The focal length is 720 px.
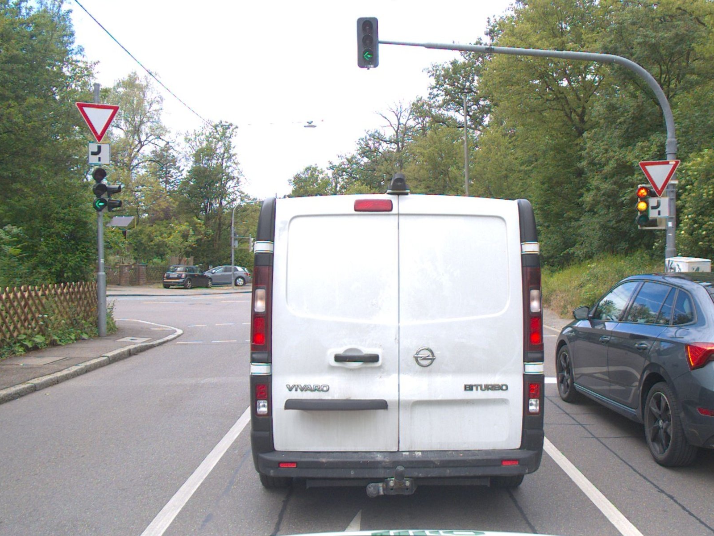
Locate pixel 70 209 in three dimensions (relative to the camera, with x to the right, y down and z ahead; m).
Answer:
(-5.93, -1.16, 15.25)

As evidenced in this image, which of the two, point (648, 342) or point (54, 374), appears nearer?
point (648, 342)

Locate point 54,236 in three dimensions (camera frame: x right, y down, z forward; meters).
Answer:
(-6.16, -0.62, 15.01)

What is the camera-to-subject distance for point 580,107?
3095cm

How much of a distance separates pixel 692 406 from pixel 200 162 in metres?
63.2

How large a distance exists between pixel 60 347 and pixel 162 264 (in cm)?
3698

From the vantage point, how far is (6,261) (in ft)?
45.3

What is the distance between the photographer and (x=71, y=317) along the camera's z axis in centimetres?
1382

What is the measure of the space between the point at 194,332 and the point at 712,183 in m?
13.6

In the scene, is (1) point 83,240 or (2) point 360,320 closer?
(2) point 360,320

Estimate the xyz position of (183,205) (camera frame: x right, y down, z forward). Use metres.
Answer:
(-15.71, -5.36, 65.99)

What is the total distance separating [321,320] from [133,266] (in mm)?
47246

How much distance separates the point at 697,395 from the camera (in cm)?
515

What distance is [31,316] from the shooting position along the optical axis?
503 inches

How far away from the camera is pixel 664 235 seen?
72.1ft

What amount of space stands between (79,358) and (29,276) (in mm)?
3621

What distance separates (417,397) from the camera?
4248 mm

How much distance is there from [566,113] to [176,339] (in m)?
22.0

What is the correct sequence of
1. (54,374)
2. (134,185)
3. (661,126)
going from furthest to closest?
(134,185) > (661,126) > (54,374)

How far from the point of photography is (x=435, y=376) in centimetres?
413

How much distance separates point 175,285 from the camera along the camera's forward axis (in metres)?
45.4

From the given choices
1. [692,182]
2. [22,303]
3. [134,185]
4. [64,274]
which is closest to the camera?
[22,303]

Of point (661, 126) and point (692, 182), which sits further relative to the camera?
point (661, 126)
